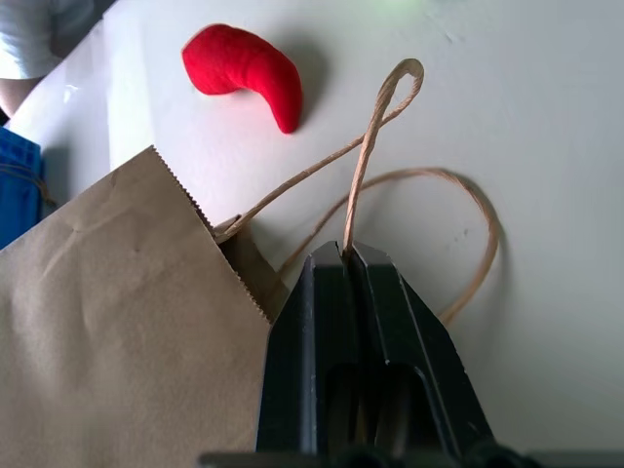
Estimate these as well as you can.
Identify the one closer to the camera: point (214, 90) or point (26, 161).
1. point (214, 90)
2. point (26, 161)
1

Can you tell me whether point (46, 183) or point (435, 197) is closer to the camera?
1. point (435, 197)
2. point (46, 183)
1

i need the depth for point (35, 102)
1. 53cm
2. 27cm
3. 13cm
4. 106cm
1

